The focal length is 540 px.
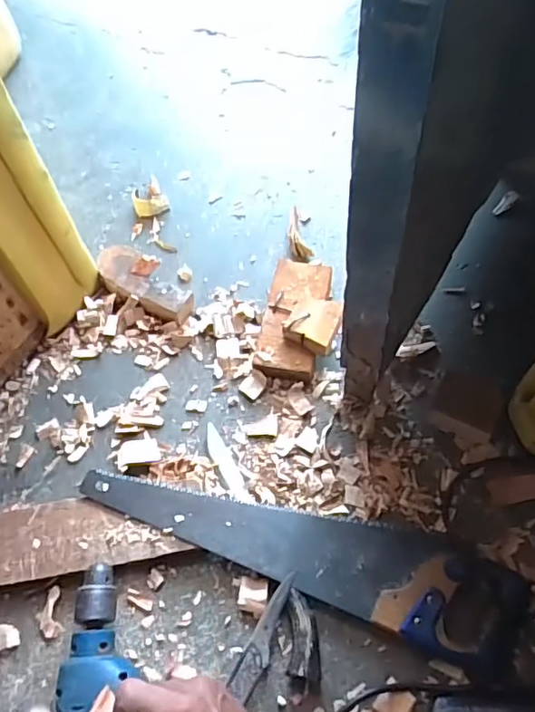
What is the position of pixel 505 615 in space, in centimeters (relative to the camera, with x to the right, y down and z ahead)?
(24.1, 26.3, 55.2)

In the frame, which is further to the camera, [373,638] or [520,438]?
[520,438]

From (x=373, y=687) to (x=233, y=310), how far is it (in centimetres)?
48.2

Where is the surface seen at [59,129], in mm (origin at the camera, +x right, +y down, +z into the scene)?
(-390, -424, 1020)

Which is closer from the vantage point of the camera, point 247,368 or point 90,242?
point 247,368

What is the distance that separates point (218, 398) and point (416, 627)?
346 millimetres

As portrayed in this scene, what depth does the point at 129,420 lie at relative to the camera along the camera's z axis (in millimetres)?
693

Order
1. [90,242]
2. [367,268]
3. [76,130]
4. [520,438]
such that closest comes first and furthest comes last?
[367,268]
[520,438]
[90,242]
[76,130]

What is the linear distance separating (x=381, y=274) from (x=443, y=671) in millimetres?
395

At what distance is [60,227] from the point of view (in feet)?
2.297

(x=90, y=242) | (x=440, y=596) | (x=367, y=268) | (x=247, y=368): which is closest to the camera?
(x=367, y=268)

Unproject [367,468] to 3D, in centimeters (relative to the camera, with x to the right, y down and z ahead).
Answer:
(11.9, 13.4, 64.7)

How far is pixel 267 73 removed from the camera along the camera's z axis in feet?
3.430

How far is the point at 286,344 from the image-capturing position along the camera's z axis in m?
0.708

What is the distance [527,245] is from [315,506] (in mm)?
465

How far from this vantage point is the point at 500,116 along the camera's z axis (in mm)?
597

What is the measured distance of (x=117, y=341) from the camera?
0.762m

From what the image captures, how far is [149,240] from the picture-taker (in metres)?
0.863

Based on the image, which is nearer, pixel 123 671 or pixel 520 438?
pixel 123 671

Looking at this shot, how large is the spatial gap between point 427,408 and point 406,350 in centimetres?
8.4

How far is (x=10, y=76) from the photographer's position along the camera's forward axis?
1137 millimetres

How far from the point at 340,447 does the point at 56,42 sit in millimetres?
1109

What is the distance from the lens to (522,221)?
31.03 inches
